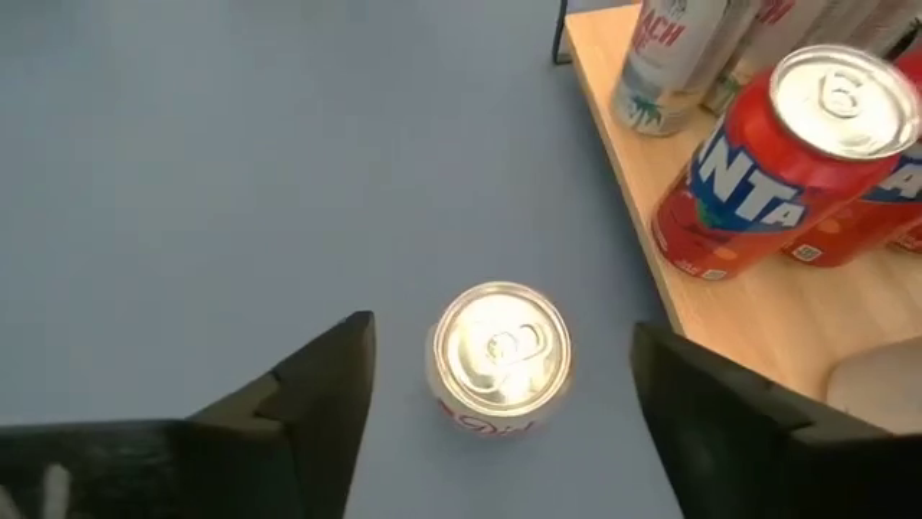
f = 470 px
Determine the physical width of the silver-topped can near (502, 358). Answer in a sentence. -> The estimated width of the silver-topped can near (502, 358) is 5.8 cm.
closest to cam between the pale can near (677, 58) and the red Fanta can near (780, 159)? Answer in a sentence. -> From the camera's viewpoint, the closer of the pale can near (677, 58) and the red Fanta can near (780, 159) is the red Fanta can.
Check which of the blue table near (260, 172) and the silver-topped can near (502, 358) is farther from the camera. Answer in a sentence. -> In this photo, of the blue table near (260, 172) and the silver-topped can near (502, 358), the more distant one is the blue table.
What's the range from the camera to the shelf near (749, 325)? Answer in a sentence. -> In this image, the depth of the shelf near (749, 325) is roughly 26.4 cm.
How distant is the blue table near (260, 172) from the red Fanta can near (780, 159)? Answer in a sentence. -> The distance from the red Fanta can near (780, 159) to the blue table near (260, 172) is 33.9 cm.
